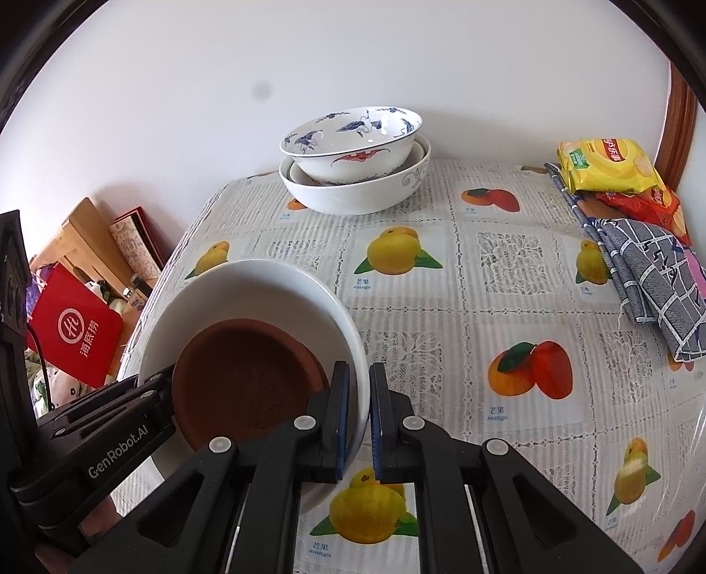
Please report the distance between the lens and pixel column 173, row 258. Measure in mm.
That's 363 mm.
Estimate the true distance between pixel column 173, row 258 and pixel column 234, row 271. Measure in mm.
Straight line: 335 mm.
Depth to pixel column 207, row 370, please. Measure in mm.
Somewhere near 112 mm.
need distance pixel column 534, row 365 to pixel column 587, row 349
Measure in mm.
Around 66 mm, point to point.
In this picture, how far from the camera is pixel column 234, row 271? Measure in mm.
I'd say 130 mm.
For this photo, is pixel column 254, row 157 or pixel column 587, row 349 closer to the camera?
Pixel column 587, row 349 is nearer.
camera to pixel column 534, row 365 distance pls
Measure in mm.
192 mm or so.
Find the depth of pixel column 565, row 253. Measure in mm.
It's 248 mm away.
